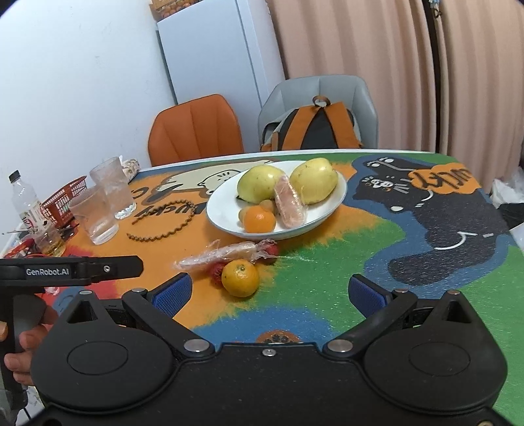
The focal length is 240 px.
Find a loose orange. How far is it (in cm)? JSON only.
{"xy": [239, 278], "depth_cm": 23.7}
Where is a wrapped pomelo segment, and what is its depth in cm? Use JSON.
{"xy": [290, 202], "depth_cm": 31.3}
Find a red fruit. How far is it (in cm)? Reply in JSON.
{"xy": [216, 275], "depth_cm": 26.2}
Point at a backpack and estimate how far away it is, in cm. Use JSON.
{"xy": [316, 130], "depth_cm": 77.8}
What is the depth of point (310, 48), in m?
1.260
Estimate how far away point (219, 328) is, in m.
0.224
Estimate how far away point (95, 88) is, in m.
0.744
